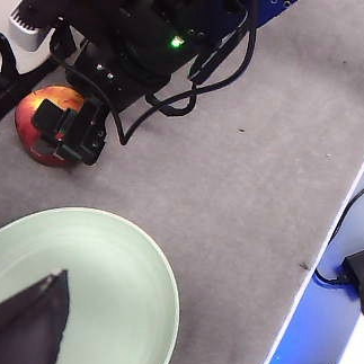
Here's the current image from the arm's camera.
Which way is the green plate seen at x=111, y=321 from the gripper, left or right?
left
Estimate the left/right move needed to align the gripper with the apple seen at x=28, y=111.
17.4 centimeters to the left
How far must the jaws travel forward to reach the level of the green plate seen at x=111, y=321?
25.0 centimeters
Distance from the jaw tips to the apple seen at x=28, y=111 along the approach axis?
35.1 centimeters
